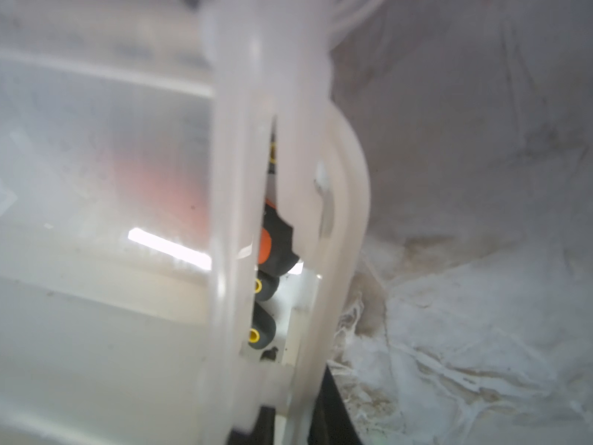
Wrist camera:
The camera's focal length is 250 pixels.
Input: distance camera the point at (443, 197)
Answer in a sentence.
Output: It's 5.1 in away.
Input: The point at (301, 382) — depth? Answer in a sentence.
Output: The point at (301, 382) sits about 2.7 in away.
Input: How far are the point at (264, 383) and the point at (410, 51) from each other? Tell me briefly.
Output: Straight line: 5.2 in.
